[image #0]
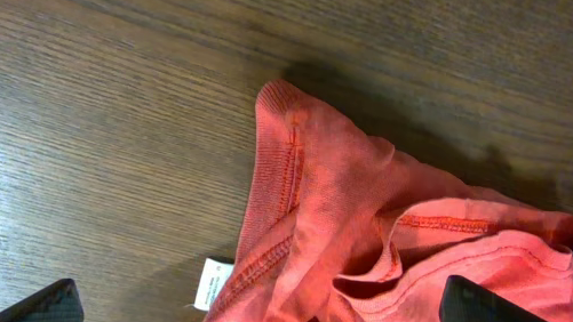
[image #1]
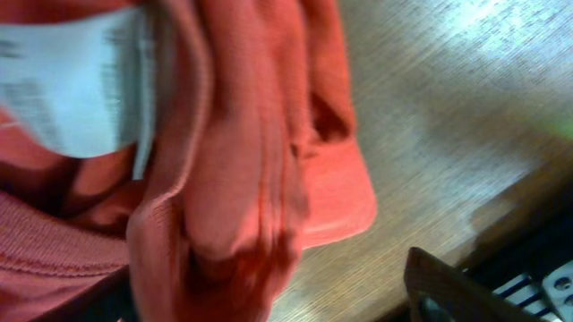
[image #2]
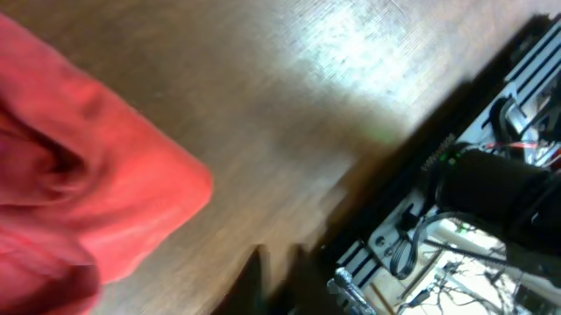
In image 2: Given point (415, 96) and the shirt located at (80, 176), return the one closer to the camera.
shirt located at (80, 176)
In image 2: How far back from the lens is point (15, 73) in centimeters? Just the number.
11.5
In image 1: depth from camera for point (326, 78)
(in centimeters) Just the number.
12.3
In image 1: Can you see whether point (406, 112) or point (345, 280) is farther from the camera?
point (345, 280)
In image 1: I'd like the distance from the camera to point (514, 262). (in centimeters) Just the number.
18.2
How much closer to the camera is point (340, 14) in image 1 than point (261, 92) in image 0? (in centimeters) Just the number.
2.9
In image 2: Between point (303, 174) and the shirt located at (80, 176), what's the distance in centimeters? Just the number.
13.7
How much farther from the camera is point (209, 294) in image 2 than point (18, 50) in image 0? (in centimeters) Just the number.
6.5
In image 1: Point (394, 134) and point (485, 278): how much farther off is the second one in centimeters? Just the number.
4.0
